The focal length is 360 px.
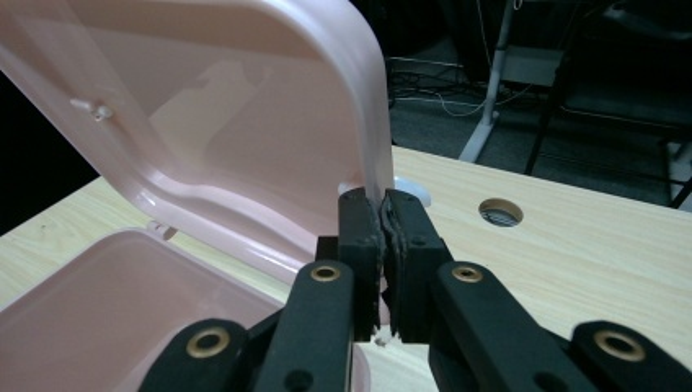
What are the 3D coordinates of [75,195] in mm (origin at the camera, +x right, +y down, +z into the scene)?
(-382, 0, 500)

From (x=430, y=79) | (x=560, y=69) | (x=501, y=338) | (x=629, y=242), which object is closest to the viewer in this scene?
(x=501, y=338)

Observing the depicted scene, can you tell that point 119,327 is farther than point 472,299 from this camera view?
Yes

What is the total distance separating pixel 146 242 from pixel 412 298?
239 millimetres

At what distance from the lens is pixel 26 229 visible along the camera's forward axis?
1.478 ft

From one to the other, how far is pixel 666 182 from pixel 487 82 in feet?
3.103

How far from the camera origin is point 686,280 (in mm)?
334

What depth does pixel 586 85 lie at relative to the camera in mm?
1037

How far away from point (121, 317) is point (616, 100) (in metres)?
1.231

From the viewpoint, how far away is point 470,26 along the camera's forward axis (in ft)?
5.684

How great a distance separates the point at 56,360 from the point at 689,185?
146.4 centimetres

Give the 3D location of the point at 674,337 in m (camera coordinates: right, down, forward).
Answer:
(0.276, 0.119, 0.296)

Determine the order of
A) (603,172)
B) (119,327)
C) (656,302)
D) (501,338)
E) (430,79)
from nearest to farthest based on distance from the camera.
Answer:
(501,338) → (119,327) → (656,302) → (603,172) → (430,79)

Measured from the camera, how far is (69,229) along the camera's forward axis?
44.6 centimetres

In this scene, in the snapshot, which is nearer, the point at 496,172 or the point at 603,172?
the point at 496,172

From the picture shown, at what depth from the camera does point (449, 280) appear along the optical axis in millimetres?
69

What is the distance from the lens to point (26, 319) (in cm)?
22.0

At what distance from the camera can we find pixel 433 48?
2003 millimetres

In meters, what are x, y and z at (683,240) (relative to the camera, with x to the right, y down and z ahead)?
(0.353, 0.048, 0.369)

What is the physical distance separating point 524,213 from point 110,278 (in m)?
0.415

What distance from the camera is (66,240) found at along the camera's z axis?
1.414ft

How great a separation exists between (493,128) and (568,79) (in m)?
0.611

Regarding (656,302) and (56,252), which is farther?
(56,252)
